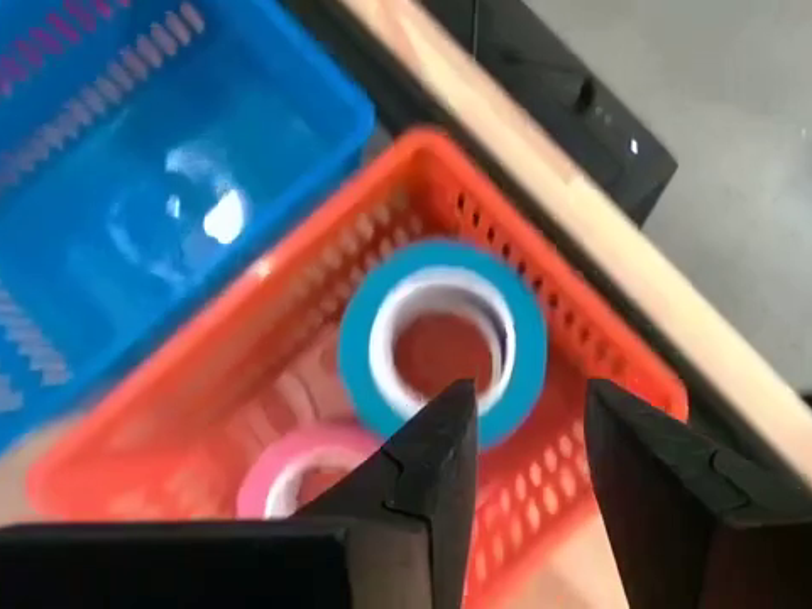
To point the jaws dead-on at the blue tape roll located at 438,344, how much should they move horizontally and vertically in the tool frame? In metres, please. Move 0.028m to the left and 0.028m down.
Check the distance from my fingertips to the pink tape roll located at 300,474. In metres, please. 0.107m in a straight line.
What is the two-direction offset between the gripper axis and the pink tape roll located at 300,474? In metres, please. It's 0.072m to the left and 0.060m down in the gripper's frame.
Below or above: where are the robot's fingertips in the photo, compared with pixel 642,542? In the photo, the robot's fingertips are above pixel 642,542.
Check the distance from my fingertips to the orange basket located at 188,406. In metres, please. 0.131m in a straight line.
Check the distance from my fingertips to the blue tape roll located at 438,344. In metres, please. 0.097m in a straight line.
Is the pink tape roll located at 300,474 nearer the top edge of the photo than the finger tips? No.
